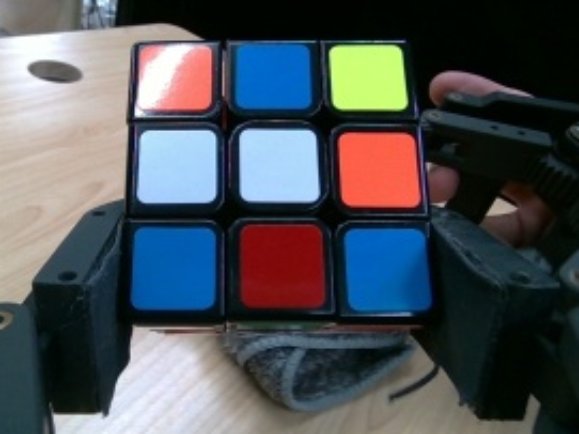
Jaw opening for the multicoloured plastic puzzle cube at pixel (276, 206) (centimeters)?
Close to 5.9 centimeters.

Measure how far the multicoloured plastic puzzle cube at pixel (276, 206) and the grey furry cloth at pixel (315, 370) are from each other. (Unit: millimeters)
Looks like 163 millimeters.

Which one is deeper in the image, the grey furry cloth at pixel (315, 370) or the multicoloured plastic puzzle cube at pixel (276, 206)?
The grey furry cloth lies farther out.

